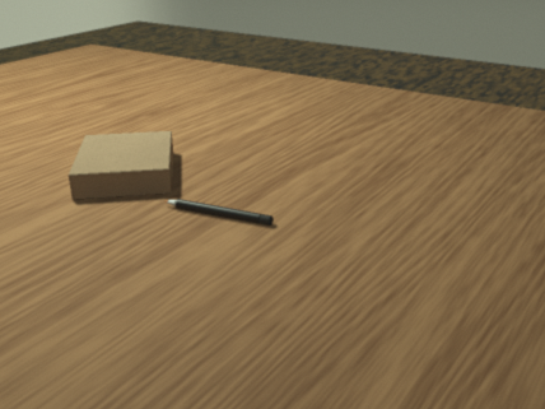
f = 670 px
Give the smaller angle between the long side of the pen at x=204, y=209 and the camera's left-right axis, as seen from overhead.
approx. 25°
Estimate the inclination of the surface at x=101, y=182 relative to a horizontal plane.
approx. 90°
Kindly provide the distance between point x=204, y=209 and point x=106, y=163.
approx. 11 cm
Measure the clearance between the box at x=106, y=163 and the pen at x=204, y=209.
approx. 2 cm
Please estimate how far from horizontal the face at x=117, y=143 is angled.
approx. 0°
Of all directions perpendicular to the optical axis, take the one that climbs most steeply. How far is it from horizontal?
approx. 65°
